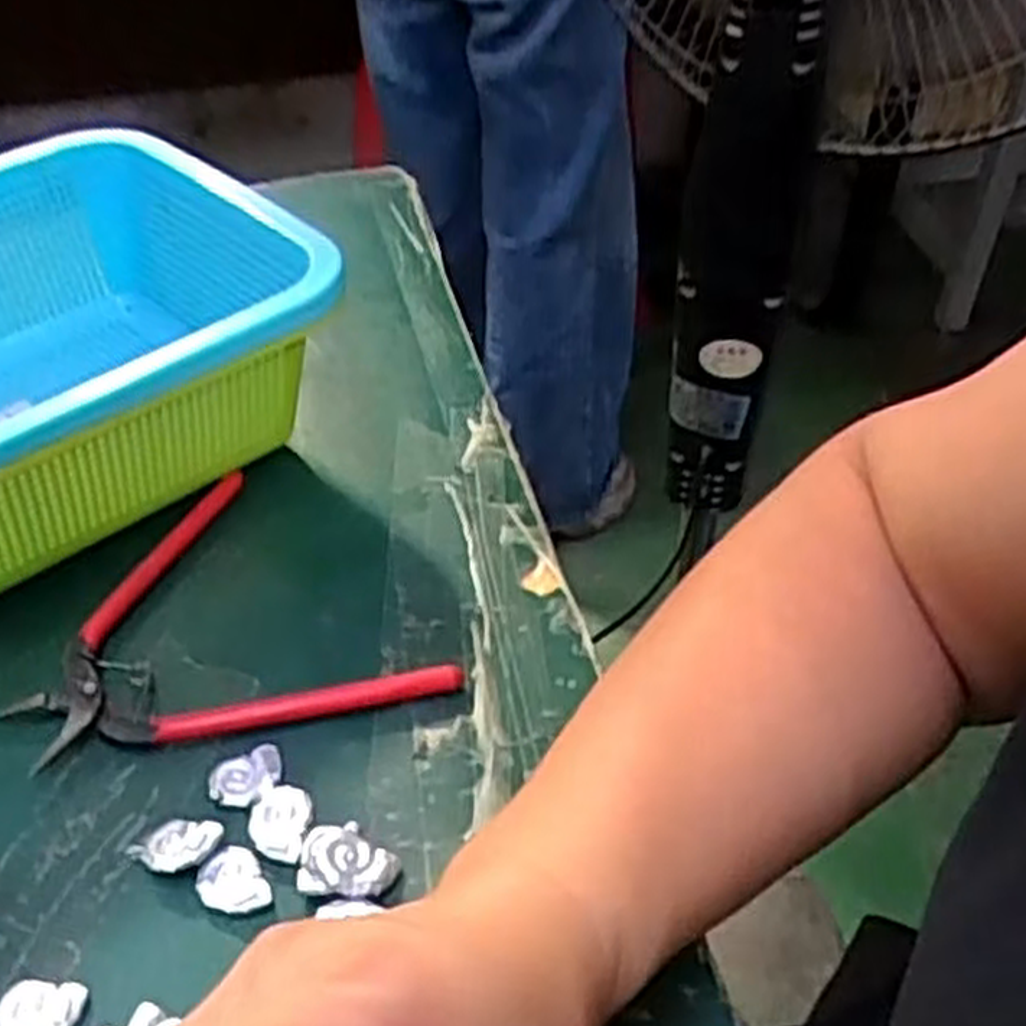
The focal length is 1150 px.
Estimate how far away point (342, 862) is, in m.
0.330
